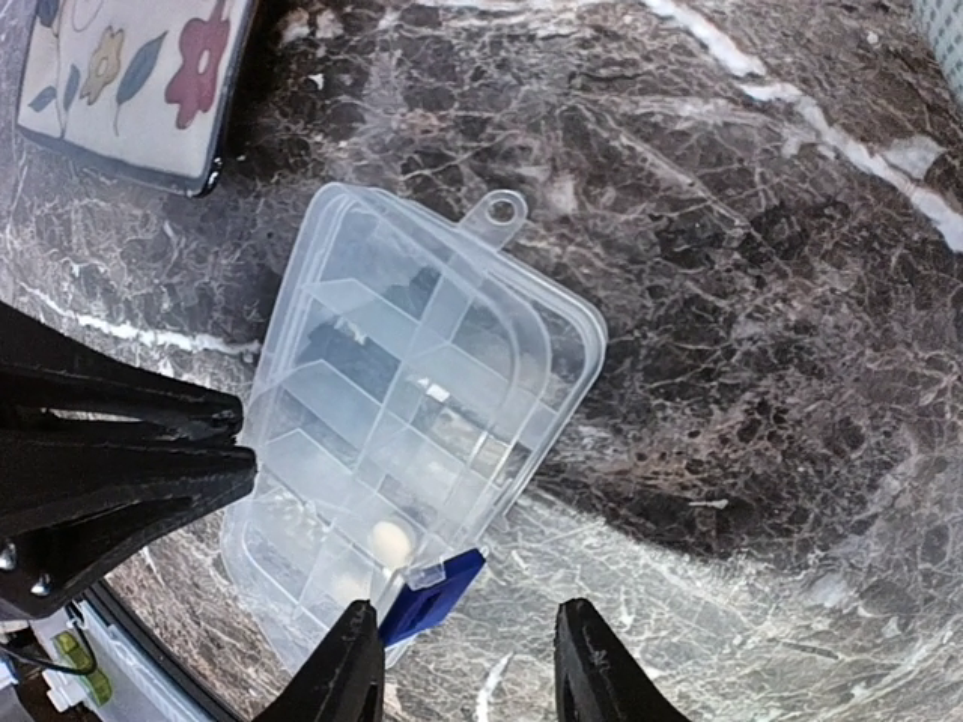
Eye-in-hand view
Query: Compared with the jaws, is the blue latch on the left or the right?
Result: left
